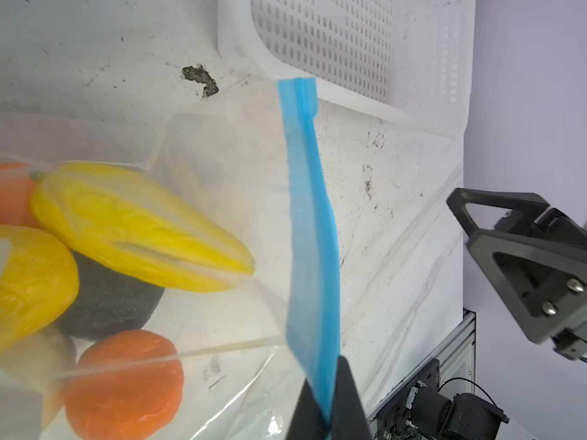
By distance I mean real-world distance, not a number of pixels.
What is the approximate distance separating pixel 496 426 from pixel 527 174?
456mm

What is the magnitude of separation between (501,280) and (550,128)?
56.6 cm

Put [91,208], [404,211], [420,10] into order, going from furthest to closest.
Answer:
[404,211]
[420,10]
[91,208]

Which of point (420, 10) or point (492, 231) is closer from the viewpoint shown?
point (492, 231)

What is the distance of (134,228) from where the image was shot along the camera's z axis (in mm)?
171

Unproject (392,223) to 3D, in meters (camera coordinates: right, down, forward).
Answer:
(0.162, 0.004, 0.471)

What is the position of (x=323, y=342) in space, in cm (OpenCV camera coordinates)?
(0.9, 3.2, 8.6)

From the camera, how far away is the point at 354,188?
1.329 feet

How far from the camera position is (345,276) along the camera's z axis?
411mm

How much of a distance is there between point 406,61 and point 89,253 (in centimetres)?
43.8

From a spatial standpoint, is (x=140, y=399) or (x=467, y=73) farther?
(x=467, y=73)

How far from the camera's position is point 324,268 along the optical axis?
3.68 inches

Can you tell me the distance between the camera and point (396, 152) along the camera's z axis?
46.0 centimetres

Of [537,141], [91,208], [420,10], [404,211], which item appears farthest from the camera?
[537,141]

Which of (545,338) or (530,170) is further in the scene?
(530,170)

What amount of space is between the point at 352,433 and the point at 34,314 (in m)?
0.162

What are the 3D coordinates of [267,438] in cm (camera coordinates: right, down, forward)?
(-2.6, 22.5, 35.0)

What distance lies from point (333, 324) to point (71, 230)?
145 mm

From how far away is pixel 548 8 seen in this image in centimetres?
51.3

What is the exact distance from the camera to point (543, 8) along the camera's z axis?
1.704 feet

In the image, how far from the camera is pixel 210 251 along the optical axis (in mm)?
192

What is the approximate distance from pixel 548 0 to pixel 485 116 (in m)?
0.223

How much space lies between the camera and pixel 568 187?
0.537 m
